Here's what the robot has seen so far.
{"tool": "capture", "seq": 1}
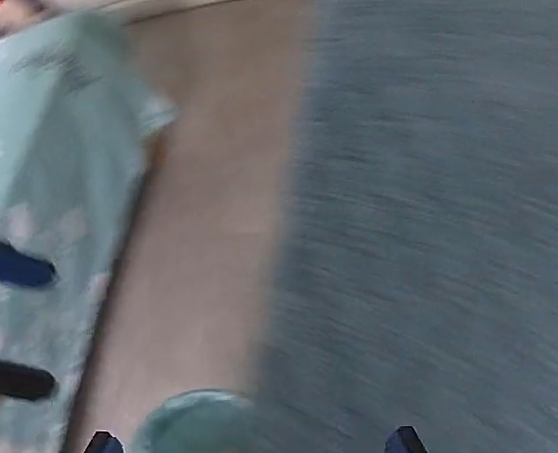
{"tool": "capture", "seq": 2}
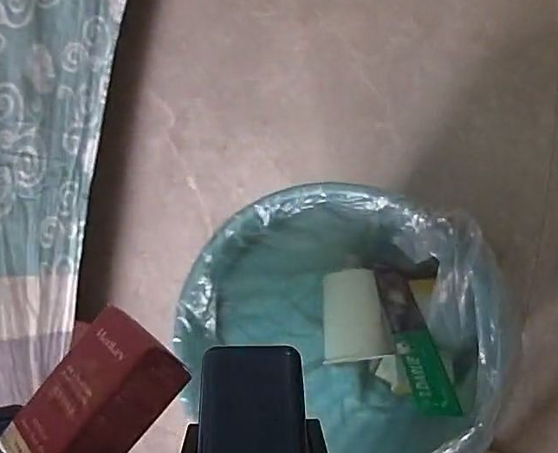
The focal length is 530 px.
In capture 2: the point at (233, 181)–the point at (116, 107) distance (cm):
23.3
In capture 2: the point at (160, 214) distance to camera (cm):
74.4
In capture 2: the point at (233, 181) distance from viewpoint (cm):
70.4
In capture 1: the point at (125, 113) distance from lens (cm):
122.2
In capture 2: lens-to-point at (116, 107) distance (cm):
77.4
